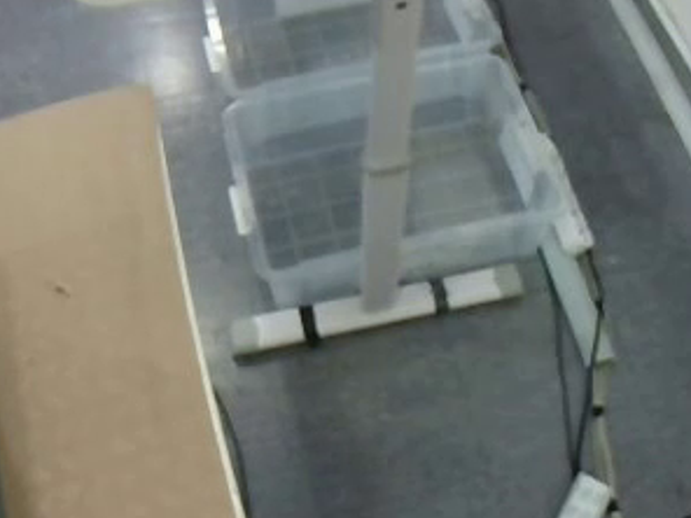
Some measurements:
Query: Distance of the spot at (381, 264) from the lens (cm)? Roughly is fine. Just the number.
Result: 130
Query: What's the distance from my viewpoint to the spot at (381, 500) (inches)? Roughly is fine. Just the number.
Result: 51
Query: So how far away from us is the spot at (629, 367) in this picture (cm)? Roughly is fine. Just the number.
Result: 138
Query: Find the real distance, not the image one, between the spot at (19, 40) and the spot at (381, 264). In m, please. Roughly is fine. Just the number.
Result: 1.06
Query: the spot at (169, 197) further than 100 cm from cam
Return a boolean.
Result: False
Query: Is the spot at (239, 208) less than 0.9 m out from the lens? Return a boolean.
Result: False
